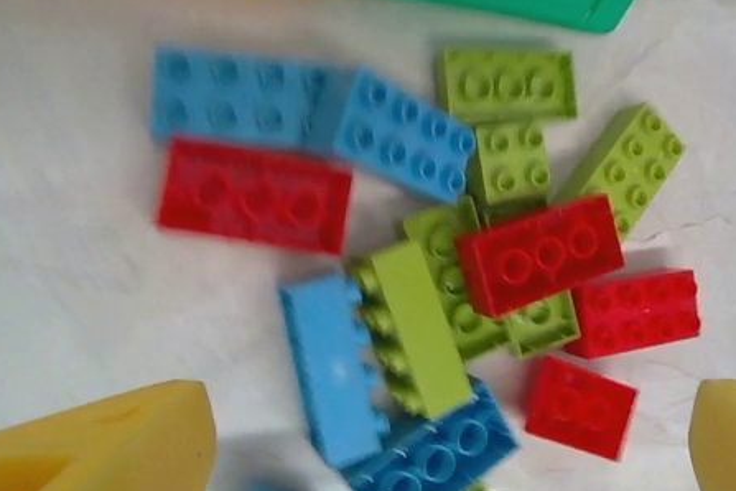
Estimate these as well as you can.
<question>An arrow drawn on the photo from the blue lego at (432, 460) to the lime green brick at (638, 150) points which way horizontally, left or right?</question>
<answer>right</answer>
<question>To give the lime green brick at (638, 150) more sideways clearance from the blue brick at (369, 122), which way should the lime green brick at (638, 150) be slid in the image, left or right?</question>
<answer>right</answer>
